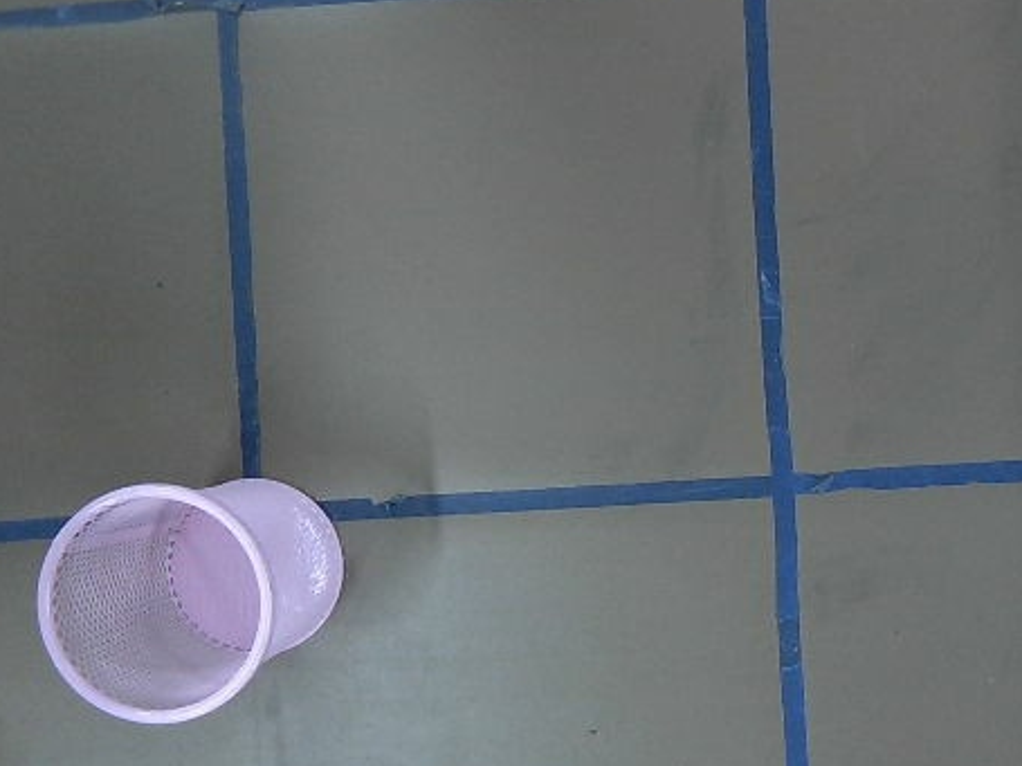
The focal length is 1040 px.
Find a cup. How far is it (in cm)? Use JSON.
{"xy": [165, 605], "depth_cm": 47.2}
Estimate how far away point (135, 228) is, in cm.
48.9
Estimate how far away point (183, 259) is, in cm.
48.9
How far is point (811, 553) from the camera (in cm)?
48.2
